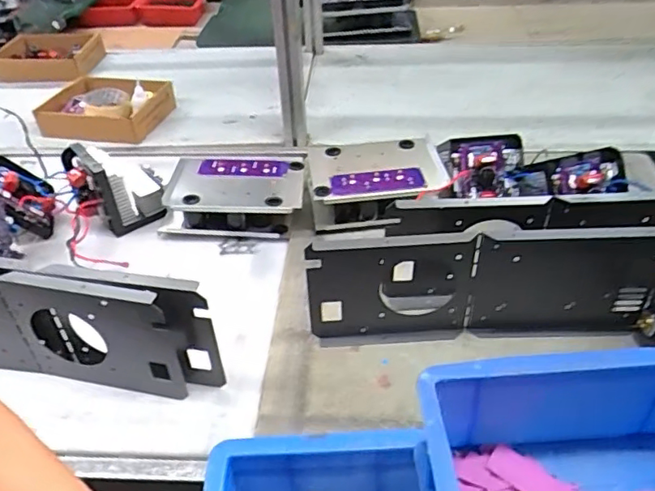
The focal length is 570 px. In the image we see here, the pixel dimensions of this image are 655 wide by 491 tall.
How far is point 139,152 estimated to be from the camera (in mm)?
1051

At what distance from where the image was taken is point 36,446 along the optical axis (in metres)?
0.324

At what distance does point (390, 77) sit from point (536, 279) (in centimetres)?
77.1

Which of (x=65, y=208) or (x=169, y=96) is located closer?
(x=65, y=208)

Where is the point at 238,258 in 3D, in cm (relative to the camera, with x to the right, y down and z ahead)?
(-13.0, 1.8, 83.0)

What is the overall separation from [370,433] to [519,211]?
0.343 meters

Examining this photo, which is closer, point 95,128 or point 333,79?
point 95,128

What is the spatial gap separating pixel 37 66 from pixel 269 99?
0.569 m

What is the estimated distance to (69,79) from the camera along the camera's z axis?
1260 mm

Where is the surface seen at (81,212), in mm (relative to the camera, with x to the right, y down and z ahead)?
(-366, -49, 843)

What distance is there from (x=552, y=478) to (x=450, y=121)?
85.9cm

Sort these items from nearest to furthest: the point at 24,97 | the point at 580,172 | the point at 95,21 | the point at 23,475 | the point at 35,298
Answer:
the point at 23,475, the point at 35,298, the point at 580,172, the point at 24,97, the point at 95,21

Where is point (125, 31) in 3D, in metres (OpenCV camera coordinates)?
(-0.669, -0.709, 1.870)

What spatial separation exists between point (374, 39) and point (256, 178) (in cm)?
79.8

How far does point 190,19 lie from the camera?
1821 mm

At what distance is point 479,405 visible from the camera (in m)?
0.388

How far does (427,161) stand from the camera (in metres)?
0.913

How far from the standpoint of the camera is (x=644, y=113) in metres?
1.095

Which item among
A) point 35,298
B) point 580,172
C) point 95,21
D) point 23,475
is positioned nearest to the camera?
point 23,475

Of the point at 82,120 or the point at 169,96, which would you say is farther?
the point at 169,96

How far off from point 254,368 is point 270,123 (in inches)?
22.76

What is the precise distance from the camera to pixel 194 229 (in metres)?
0.840

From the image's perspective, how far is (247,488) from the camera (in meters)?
0.435
